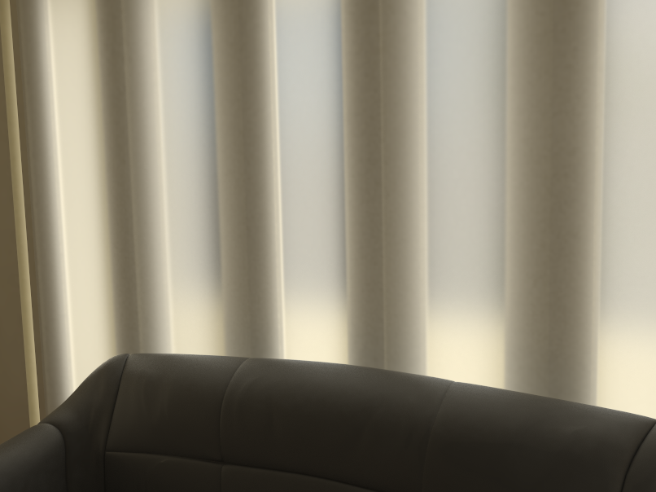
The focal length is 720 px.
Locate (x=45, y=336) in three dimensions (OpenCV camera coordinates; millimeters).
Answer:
(-1286, 409, 3238)

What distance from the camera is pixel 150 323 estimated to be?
9.71 feet

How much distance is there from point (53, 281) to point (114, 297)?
0.36m

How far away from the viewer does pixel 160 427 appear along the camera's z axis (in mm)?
2447

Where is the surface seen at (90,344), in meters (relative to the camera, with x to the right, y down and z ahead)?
(-1.04, 0.43, 3.12)

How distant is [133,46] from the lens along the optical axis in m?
2.84

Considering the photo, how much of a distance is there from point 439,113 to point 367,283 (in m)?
0.62

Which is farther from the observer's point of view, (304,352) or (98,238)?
(98,238)

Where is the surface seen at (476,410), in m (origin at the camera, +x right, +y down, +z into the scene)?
(0.42, 0.47, 2.07)

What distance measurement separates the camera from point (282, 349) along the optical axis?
269 cm

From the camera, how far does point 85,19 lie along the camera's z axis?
2.93m

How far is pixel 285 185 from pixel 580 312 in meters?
1.09

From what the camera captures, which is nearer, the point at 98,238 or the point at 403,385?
the point at 403,385

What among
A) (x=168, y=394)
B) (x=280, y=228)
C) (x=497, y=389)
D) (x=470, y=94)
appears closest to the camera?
(x=497, y=389)

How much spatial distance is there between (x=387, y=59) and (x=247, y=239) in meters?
0.84

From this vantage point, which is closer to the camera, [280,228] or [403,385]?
[403,385]

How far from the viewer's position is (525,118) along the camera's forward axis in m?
2.23

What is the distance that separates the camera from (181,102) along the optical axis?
2772 mm

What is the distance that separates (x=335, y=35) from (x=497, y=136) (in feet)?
2.15

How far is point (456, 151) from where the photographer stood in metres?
2.33

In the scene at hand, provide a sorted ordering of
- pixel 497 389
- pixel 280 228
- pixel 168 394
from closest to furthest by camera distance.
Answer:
pixel 497 389, pixel 168 394, pixel 280 228

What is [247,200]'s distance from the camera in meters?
2.69

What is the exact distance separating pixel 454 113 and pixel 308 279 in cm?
78
